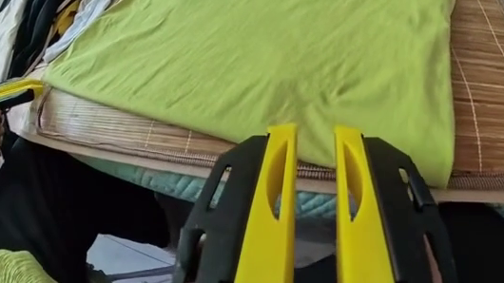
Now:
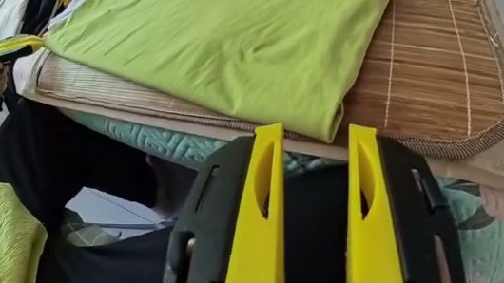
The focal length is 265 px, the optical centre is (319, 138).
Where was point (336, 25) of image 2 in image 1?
[418, 66]
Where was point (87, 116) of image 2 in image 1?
[114, 165]
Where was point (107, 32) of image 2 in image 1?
[127, 66]
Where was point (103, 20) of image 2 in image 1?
[116, 51]
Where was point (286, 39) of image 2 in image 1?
[370, 81]
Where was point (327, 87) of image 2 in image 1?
[437, 134]
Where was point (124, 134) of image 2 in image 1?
[165, 185]
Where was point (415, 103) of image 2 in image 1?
[500, 142]
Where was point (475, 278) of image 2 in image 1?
out of view
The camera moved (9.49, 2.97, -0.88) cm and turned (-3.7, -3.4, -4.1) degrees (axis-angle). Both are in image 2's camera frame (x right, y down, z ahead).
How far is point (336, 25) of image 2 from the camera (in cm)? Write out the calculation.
Match in image 1: (418, 66)
Lens distortion: too large to triangulate
Depth by eye ≈ 22.8 cm
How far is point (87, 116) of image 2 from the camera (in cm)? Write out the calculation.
Match in image 1: (114, 165)
Lens distortion: too large to triangulate
Depth by eye ≈ 28.9 cm
